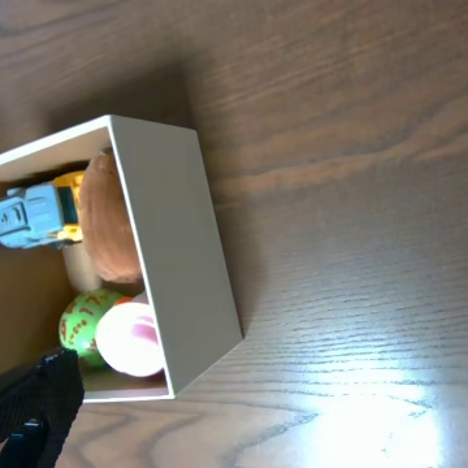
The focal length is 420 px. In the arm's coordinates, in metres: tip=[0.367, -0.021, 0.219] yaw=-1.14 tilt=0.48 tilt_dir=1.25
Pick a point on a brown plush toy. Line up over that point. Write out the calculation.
Brown plush toy: at (104, 215)
Going straight down, the gripper lands at: (390, 248)
Gap right in the image ≈ -0.185 m
Gap up in the image ≈ 0.023 m
Image right, in the arm's axes = (cos(yaw), sin(yaw)) = (cos(-1.14), sin(-1.14)) = (0.418, -0.909)
Image up, in the arm's axes = (-sin(yaw), cos(yaw)) = (0.909, 0.418)
Move = gap right * image right + gap up * image up = -0.185 * (0.418, -0.909) + 0.023 * (0.909, 0.418) = (-0.056, 0.178) m
Target = tip + move = (0.367, -0.021) + (-0.056, 0.178) = (0.311, 0.157) m
Length of the move = sqrt((-0.056)^2 + 0.178^2) = 0.187 m
Lined up before moving (within 0.02 m)? 0.187 >= 0.02, so no
